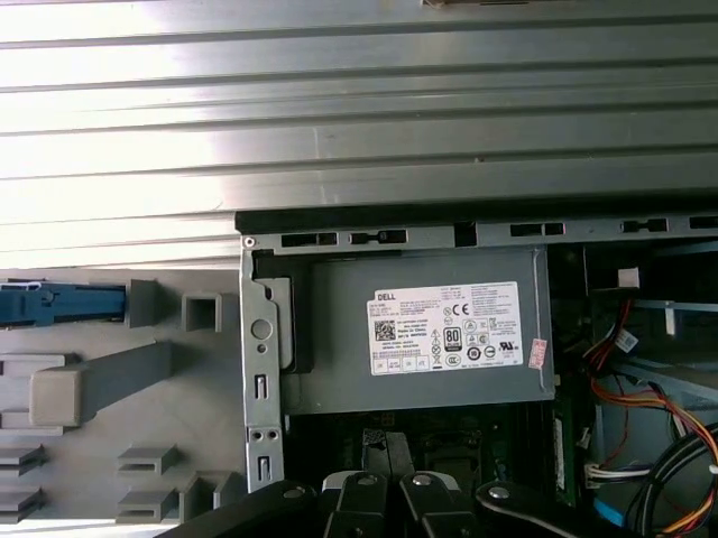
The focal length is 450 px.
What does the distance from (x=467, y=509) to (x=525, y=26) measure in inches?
16.64

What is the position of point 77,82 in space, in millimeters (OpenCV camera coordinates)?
(-246, -168, 383)

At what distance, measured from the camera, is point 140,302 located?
34.8 centimetres

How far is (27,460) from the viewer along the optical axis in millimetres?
350

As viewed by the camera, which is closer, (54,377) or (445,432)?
(54,377)

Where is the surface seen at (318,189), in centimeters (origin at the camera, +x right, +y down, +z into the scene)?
(-3.6, -7.3, 38.4)

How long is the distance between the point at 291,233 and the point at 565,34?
1.129 ft

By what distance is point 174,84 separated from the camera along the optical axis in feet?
1.26

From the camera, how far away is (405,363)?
223 millimetres

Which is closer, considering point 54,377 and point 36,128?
point 54,377

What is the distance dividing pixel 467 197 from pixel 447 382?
209 millimetres

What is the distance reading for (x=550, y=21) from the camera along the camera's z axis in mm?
394

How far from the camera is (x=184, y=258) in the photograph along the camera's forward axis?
1.245 ft

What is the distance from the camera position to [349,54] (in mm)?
389

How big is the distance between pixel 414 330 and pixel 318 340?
0.05 m

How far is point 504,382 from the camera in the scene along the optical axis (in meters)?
0.22

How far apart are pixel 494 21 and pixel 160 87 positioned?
11.83 inches

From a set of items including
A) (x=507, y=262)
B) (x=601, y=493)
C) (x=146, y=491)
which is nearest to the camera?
(x=507, y=262)

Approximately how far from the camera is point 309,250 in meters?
0.21

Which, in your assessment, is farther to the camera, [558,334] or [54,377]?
[558,334]

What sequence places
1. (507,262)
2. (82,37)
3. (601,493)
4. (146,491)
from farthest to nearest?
(82,37) → (146,491) → (601,493) → (507,262)

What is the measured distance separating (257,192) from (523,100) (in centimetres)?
24.8

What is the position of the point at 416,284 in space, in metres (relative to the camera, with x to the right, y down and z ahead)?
(0.029, 0.005, 0.224)
